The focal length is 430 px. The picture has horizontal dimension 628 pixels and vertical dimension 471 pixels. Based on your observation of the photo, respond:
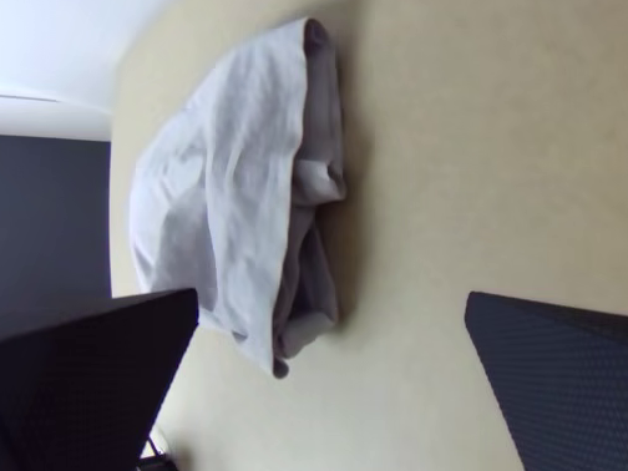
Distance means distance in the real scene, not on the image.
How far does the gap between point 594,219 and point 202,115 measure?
10.85 inches

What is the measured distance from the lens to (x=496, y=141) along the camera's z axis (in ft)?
0.59

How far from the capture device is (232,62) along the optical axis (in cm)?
27.8

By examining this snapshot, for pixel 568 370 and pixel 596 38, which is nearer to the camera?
pixel 568 370

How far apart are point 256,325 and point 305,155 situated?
0.357 ft

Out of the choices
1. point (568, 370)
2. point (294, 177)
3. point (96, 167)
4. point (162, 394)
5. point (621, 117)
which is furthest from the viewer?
point (96, 167)

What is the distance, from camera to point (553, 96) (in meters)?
0.15

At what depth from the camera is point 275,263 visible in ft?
0.82

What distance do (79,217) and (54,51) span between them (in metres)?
1.06

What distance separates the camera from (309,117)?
25.0 centimetres

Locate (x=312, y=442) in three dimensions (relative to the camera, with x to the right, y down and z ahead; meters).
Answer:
(-0.003, 0.156, 0.295)

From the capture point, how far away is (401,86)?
0.723 ft

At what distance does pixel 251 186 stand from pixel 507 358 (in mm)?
203

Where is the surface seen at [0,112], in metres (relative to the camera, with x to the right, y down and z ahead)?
(-0.971, -0.346, 1.016)

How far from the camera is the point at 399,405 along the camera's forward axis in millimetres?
230

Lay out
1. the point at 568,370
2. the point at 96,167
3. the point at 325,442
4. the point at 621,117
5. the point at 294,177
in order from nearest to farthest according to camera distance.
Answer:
the point at 568,370, the point at 621,117, the point at 294,177, the point at 325,442, the point at 96,167

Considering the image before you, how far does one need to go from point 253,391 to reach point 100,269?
4.892 feet

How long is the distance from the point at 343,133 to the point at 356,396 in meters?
0.17

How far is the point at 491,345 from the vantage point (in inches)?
3.68

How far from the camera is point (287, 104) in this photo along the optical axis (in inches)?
9.97

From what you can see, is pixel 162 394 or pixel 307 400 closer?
pixel 162 394

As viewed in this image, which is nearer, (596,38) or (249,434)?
(596,38)

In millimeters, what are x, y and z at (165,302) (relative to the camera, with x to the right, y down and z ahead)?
(-33, 15, 90)
